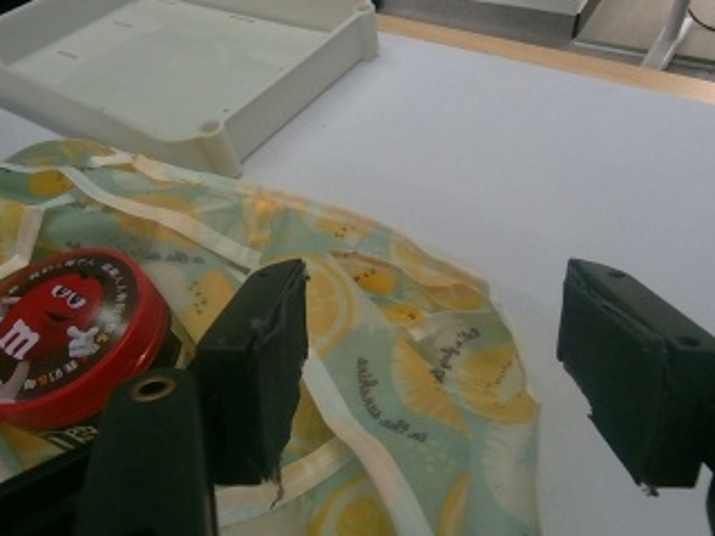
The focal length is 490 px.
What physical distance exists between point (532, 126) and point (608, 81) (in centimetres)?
7.5

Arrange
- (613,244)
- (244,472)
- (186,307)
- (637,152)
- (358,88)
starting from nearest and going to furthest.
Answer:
1. (244,472)
2. (186,307)
3. (613,244)
4. (637,152)
5. (358,88)

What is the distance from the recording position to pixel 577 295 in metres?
0.09

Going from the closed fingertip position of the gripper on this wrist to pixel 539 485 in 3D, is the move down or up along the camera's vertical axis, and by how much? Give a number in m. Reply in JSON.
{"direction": "down", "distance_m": 0.078}

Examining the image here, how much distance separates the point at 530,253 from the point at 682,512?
12.9 cm

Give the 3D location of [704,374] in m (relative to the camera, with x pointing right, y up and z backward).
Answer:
(0.048, -0.015, -0.064)

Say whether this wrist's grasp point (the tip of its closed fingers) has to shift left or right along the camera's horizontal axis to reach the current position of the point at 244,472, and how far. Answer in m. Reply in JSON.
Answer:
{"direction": "left", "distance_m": 0.033}

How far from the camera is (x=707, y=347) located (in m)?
0.06

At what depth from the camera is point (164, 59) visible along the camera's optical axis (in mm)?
441

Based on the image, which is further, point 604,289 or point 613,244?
point 613,244

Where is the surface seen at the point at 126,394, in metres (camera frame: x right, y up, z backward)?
(-0.031, -0.017, -0.067)

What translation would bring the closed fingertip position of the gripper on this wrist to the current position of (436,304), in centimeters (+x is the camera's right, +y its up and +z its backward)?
(1.6, -0.9, -8.7)

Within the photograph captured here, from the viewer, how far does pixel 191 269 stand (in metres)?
0.18

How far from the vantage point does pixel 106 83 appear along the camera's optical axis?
16.83 inches

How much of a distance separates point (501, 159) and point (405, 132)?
69 millimetres

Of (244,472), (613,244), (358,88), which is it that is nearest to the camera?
(244,472)

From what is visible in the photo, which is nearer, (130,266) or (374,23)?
(130,266)

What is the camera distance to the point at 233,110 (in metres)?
0.30

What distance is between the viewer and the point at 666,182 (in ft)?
0.86

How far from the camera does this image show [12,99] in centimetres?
42.9

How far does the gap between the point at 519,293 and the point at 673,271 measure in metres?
0.08

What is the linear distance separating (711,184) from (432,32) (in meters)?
0.27

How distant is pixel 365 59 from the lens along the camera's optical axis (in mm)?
386

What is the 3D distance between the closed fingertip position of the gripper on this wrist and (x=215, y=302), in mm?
94

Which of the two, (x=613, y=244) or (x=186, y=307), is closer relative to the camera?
(x=186, y=307)

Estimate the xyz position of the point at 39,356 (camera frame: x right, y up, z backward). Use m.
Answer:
(-0.101, -0.028, -0.161)

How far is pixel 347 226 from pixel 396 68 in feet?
0.72
